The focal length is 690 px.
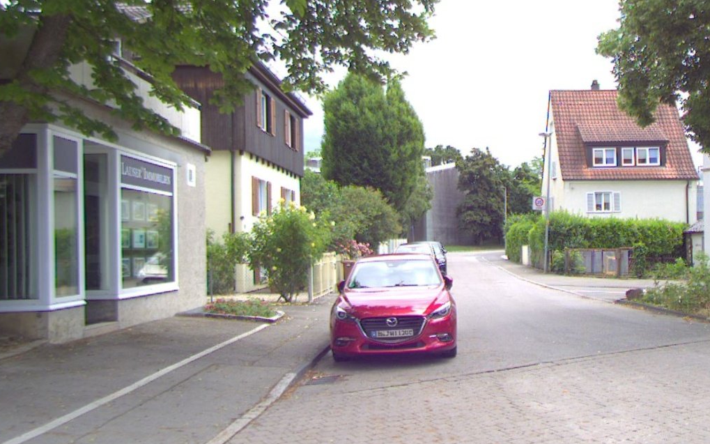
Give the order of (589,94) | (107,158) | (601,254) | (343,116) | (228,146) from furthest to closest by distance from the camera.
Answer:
1. (589,94)
2. (343,116)
3. (601,254)
4. (228,146)
5. (107,158)

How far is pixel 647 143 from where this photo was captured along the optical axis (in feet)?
137

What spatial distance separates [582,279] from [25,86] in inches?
738

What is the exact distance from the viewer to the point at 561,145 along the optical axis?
4285 centimetres

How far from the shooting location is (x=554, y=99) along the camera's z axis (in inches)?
1786

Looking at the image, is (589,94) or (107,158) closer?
(107,158)

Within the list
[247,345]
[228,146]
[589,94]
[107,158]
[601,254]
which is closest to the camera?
[247,345]

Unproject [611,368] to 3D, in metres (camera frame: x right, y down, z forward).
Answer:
(3.15, 1.73, 8.07)

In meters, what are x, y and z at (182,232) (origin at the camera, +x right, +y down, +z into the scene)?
(-3.51, 0.21, 14.79)

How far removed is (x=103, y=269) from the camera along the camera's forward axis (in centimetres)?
1170

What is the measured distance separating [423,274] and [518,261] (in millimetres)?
25442

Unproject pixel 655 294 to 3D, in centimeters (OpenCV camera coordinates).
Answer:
(737, 171, 1605)

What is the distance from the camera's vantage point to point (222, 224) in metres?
22.3

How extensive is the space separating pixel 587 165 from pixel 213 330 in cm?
3473

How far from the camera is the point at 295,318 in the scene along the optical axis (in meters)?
14.0

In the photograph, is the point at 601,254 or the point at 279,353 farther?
the point at 601,254

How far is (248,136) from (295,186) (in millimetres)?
7966

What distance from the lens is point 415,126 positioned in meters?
42.2

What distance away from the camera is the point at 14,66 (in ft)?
32.7

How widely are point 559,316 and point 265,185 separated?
14739 mm

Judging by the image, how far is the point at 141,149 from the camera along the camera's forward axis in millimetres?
12993

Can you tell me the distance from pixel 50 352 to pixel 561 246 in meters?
23.7

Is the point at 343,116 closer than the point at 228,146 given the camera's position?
No
